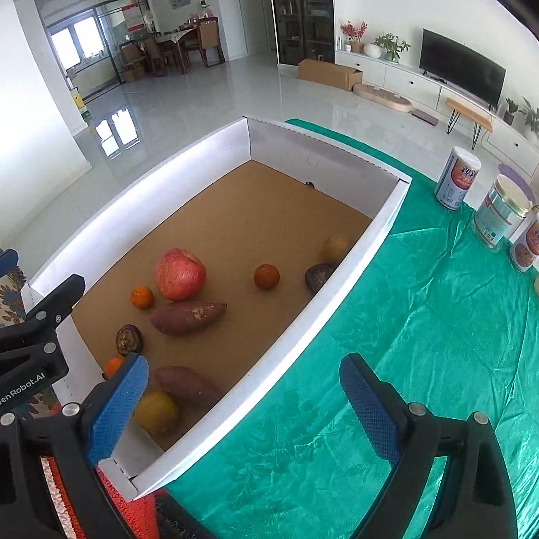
which is tinier in reality, the red apple-like fruit at x=179, y=270 or the brown round fruit at x=267, y=275?
The brown round fruit.
The brown round fruit at x=267, y=275 is the goal: which vertical direction on screen gets the box at x=350, y=176 there?
Down.
Which direction, right or left, would a robot push the brown round fruit at x=267, y=275 to get it to the box at x=350, y=176?
Right.
Moving the orange at x=140, y=296 toward the box at x=350, y=176: is that a move to the left or to the right in this view?
Right.
With the box at x=350, y=176 as the reference, is the red apple-like fruit at x=179, y=270 to its left or right in the image?
Left.
The red apple-like fruit at x=179, y=270 doesn't move. Which direction in the frame, up or down, does the box at x=350, y=176 have to travel to reach it?
Down.
